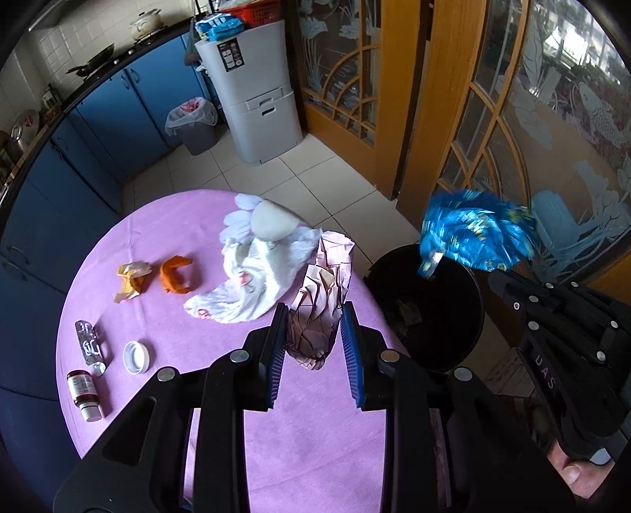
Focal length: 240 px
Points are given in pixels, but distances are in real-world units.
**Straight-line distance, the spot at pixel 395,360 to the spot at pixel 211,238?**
About 24.9 cm apart.

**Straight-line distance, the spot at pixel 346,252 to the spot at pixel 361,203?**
About 89.5 cm apart.

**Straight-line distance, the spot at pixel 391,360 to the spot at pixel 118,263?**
About 37.1 cm apart.

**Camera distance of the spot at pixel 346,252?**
Depth: 11.9 cm.

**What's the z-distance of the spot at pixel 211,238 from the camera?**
Somewhere near 26.7 cm.

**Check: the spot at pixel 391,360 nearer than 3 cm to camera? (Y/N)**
N

